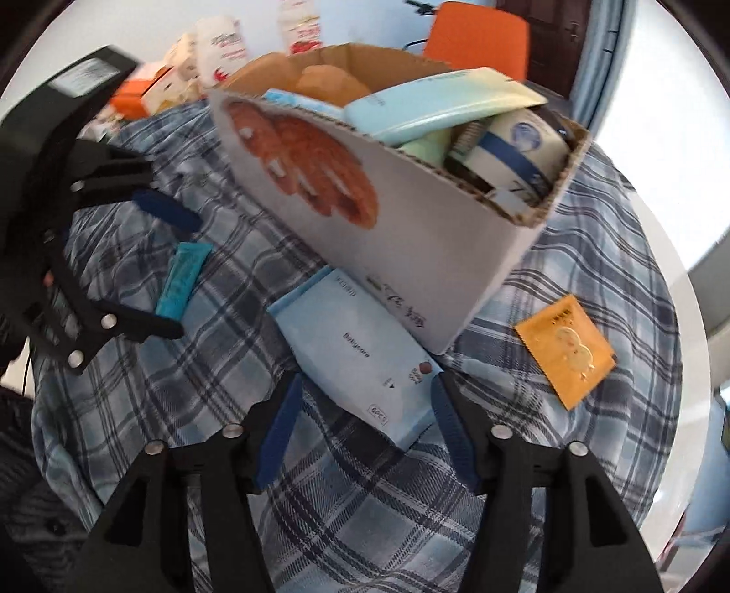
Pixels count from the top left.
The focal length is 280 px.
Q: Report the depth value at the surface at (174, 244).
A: 6.7 inches
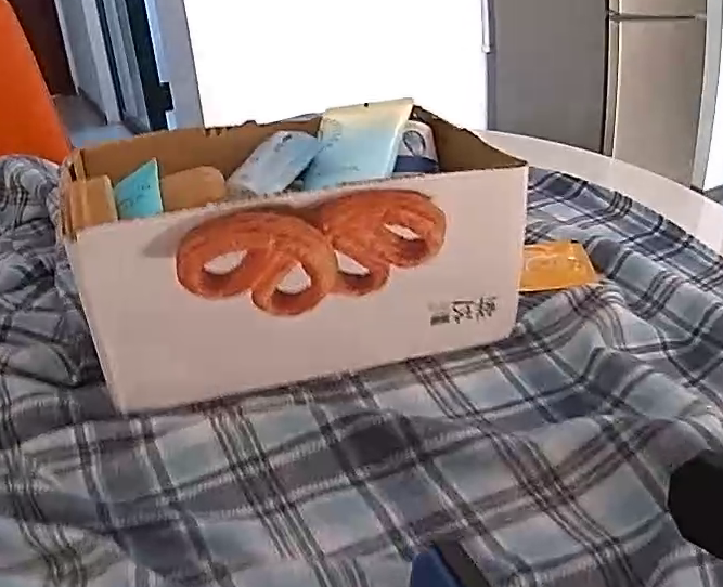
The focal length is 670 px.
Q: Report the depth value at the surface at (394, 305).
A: 11.6 inches
